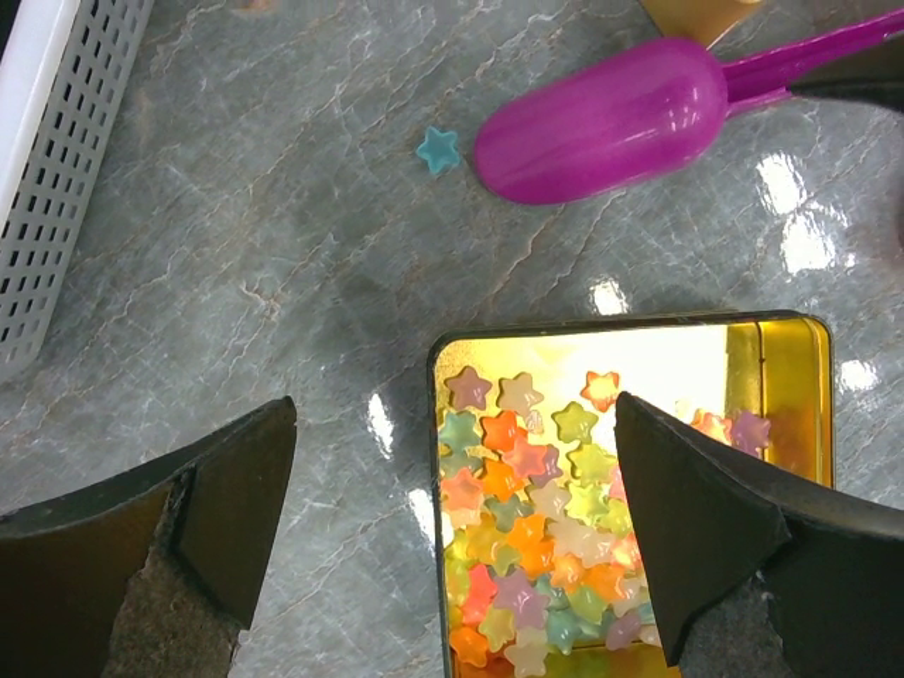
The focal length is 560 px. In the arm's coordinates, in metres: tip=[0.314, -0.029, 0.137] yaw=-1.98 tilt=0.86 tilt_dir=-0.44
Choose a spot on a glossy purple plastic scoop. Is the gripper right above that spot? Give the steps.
Glossy purple plastic scoop: at (629, 120)
Spot straight below the gripper: (448, 373)
Error right in the picture: about 0.078 m
Error up in the picture: about 0.111 m
Picture right, in the arm's axes = (cos(yaw), sin(yaw)) = (cos(-1.98), sin(-1.98)) = (-0.398, -0.917)
Picture up, in the arm's axes = (-sin(yaw), cos(yaw)) = (0.917, -0.398)
Move = error right * picture right + error up * picture up = 0.078 * (-0.398, -0.917) + 0.111 * (0.917, -0.398) = (0.071, -0.116) m
Target = tip + move = (0.314, -0.029) + (0.071, -0.116) = (0.385, -0.145) m
Length of the move = sqrt(0.071^2 + (-0.116)^2) = 0.136 m
Lined up (within 0.02 m)? 0.136 >= 0.02, so no
